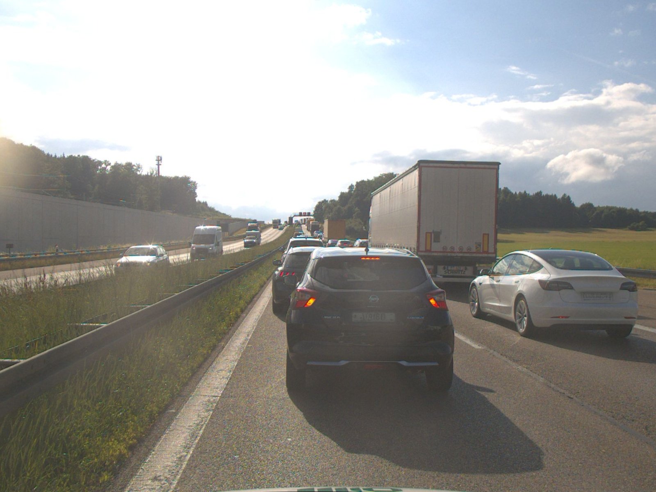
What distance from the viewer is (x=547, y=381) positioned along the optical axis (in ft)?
24.8

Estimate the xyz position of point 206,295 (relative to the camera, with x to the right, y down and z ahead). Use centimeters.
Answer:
(-240, 94, 1309)

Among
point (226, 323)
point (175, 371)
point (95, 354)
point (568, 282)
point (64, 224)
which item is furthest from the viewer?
point (64, 224)

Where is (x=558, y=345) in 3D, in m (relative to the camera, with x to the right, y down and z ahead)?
(3.62, 1.49, 10.48)

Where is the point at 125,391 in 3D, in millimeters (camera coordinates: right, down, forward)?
(-1733, 1188, 5638)

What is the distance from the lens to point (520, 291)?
38.3ft

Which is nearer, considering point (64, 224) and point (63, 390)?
point (63, 390)

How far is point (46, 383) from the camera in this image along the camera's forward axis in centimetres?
470

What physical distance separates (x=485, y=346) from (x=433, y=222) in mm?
11125

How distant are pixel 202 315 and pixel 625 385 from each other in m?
5.86

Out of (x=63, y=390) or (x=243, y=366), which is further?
(x=243, y=366)

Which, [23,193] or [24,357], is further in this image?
[23,193]

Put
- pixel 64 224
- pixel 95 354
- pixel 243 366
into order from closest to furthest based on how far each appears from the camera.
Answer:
1. pixel 95 354
2. pixel 243 366
3. pixel 64 224

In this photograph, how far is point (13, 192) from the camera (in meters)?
56.7

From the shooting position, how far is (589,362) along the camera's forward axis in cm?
891

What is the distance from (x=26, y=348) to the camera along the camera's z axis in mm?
4757

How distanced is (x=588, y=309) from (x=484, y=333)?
1.75 meters

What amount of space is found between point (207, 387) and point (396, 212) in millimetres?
19362

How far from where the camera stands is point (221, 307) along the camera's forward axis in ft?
40.9

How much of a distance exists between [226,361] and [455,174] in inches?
553

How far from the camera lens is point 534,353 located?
9353 millimetres

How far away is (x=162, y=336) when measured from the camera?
7.68 meters

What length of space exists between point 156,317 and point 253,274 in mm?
15540
